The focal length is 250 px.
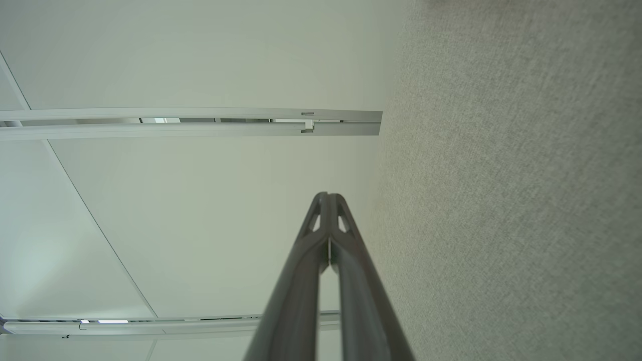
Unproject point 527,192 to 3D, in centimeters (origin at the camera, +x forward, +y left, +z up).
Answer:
(14.0, -11.9, -0.7)

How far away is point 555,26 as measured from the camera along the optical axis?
0.12 meters

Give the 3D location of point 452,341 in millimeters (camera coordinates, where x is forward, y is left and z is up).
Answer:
(214, -116, -142)

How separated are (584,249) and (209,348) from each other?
1336 millimetres

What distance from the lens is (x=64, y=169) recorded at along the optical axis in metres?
0.68

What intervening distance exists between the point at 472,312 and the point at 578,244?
103 mm

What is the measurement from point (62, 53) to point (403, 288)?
33.99 inches

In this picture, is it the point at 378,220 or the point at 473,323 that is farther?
the point at 378,220

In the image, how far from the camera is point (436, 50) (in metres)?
0.23

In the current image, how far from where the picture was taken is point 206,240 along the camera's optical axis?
84.8cm

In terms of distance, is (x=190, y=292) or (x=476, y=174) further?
(x=190, y=292)

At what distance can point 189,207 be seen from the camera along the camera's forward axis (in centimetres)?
77.7

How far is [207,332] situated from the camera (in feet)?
3.59

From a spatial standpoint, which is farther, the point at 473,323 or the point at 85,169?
the point at 85,169

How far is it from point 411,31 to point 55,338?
1.74m

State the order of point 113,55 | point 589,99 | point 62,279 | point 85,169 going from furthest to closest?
point 62,279, point 85,169, point 113,55, point 589,99

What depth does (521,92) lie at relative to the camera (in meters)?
0.14

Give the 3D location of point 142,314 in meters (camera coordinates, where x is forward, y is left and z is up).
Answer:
(1.033, 0.762, -0.575)

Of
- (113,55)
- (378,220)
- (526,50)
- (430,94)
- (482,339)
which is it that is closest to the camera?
(526,50)

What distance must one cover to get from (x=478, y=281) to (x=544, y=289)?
0.172ft

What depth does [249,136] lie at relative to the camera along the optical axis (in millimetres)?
682

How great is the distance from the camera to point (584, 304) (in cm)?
11.2

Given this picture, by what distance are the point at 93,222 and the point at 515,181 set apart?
3.538ft
